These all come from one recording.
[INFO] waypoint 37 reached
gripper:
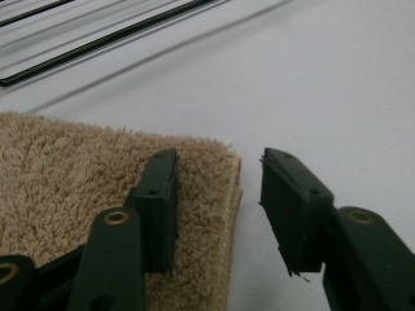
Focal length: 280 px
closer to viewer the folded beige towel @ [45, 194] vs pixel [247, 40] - The folded beige towel @ [45, 194]
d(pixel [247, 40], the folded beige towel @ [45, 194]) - 13.8cm
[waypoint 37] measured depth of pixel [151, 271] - 7.3cm
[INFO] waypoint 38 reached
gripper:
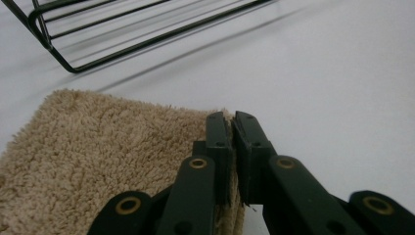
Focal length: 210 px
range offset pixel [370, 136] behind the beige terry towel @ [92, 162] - 4.6cm
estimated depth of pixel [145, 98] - 15.1cm
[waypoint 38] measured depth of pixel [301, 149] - 13.5cm
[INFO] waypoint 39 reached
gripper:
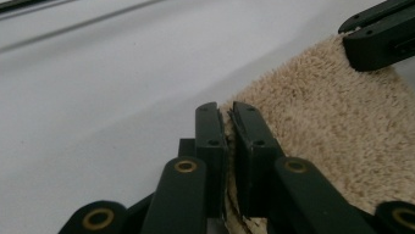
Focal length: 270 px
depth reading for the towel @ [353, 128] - 12.6cm
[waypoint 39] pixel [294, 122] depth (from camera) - 12.2cm
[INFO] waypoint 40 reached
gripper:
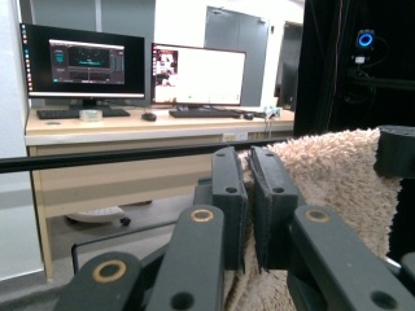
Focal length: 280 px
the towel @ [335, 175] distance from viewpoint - 15.6cm
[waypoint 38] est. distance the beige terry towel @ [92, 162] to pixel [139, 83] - 7.8cm
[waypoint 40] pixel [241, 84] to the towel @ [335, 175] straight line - 179.3cm
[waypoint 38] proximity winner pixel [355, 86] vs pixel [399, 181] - Pixel [399, 181]
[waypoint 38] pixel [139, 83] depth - 15.8cm
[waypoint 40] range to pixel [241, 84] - 187.5cm
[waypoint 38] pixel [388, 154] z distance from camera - 13.4cm
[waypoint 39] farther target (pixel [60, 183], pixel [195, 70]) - Pixel [195, 70]
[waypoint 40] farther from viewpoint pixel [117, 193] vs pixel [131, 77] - Pixel [131, 77]
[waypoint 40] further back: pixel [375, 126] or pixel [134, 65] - Pixel [134, 65]
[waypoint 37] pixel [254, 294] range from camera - 11.1cm
